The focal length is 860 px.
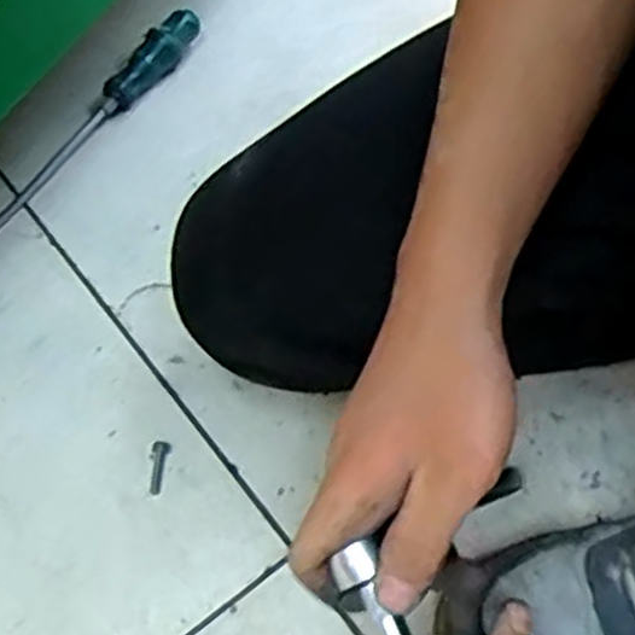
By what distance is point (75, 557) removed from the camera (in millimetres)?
450

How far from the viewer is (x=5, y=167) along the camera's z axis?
579 millimetres

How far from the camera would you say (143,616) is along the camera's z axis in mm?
434

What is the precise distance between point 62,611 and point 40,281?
208 millimetres

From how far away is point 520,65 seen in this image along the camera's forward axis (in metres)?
0.322

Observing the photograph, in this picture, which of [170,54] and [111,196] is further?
[170,54]

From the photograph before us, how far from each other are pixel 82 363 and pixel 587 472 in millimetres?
294

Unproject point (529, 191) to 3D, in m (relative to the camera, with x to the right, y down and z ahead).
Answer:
(0.082, -0.049, 0.328)

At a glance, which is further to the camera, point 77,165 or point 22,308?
point 77,165

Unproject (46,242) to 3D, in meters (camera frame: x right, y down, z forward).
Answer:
(-0.179, -0.050, 0.563)

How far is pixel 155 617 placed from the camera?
434 millimetres

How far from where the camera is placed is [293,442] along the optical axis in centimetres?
48.5

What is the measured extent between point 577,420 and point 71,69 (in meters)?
0.418

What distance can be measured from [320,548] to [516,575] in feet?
0.356

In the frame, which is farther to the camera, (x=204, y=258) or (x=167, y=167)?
(x=167, y=167)

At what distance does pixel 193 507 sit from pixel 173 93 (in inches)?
13.03

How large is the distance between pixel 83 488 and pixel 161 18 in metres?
0.370

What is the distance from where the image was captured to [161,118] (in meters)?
0.634

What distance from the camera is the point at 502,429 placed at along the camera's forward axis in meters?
0.311

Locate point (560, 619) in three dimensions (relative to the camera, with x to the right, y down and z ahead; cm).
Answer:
(10.3, 12.8, 37.4)

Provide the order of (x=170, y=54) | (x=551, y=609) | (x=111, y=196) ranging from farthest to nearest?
(x=170, y=54)
(x=111, y=196)
(x=551, y=609)

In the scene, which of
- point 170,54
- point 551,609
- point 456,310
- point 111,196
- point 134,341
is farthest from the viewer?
point 170,54

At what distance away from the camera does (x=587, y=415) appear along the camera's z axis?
485 mm
